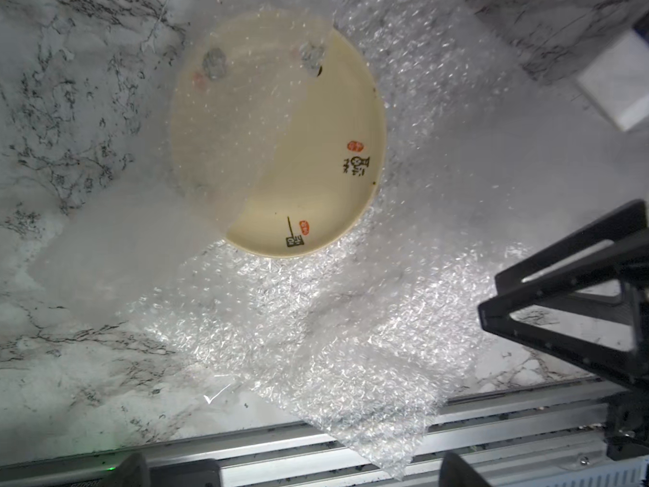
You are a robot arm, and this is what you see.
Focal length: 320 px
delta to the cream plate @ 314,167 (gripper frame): right: 22 millimeters, then up: 53 millimeters, then forward: 197 millimeters
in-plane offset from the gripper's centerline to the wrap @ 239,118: left: 34 millimeters, then up: 85 millimeters
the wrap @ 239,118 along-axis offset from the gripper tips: 198 millimeters
